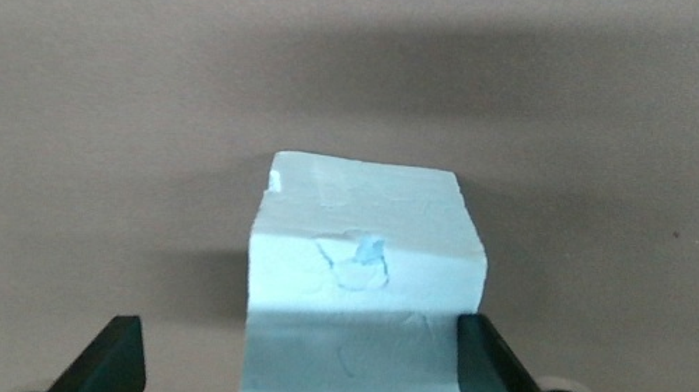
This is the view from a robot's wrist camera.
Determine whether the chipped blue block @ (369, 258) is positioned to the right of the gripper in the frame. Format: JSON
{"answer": true}
